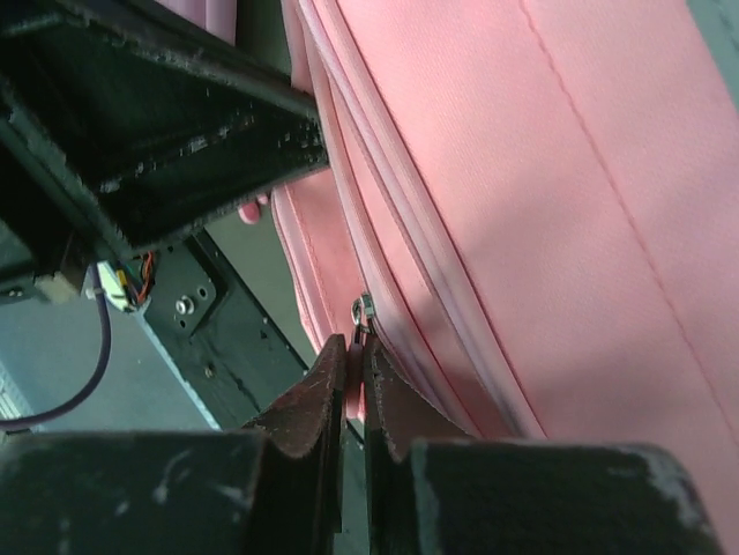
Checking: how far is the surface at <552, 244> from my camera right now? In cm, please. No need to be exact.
12 cm
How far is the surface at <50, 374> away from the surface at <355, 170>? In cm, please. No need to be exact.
55 cm
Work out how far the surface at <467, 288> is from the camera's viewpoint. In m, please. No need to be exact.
0.13 m
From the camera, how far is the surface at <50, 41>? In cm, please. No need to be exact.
10 cm
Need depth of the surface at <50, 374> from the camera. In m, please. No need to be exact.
0.52 m
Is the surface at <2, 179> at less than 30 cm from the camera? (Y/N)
Y
